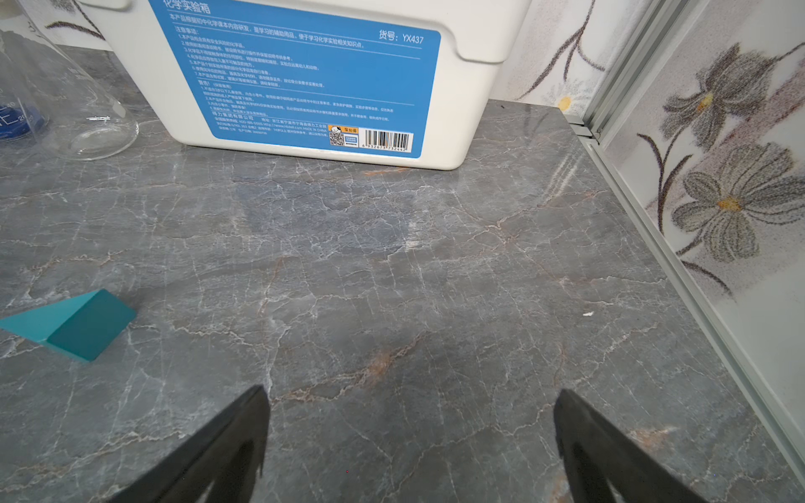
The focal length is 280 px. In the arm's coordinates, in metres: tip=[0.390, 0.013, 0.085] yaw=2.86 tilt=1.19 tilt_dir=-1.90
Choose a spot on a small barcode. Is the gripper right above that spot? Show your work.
Small barcode: at (390, 140)
Spot straight below the gripper: (393, 443)
Error right in the picture ~ -0.014 m
Error up in the picture ~ 0.205 m
Picture right, in the arm's axes = (cos(yaw), sin(yaw)) = (cos(2.86), sin(2.86)) = (-0.961, 0.278)
Picture up, in the arm's axes = (-sin(yaw), cos(yaw)) = (-0.278, -0.961)
Move = error right * picture right + error up * picture up = -0.014 * (-0.961, 0.278) + 0.205 * (-0.278, -0.961) = (-0.044, -0.201) m
Goal = tip + move = (0.390, 0.013) + (-0.044, -0.201) = (0.346, -0.188) m
Distance to move = sqrt((-0.044)**2 + (-0.201)**2) = 0.206 m
Lined up (within 0.02 m)? 0.206 >= 0.02, so no
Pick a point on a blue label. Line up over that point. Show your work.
Blue label: at (294, 77)
Spot straight below the gripper: (393, 443)
Error right in the picture ~ -0.086 m
Error up in the picture ~ 0.198 m
Picture right, in the arm's axes = (cos(yaw), sin(yaw)) = (cos(2.86), sin(2.86)) = (-0.961, 0.278)
Picture up, in the arm's axes = (-sin(yaw), cos(yaw)) = (-0.278, -0.961)
Move = error right * picture right + error up * picture up = -0.086 * (-0.961, 0.278) + 0.198 * (-0.278, -0.961) = (0.028, -0.214) m
Goal = tip + move = (0.390, 0.013) + (0.028, -0.214) = (0.418, -0.201) m
Distance to move = sqrt(0.028**2 + (-0.214)**2) = 0.216 m
Lined up before the move (within 0.02 m)? 0.216 >= 0.02, so no
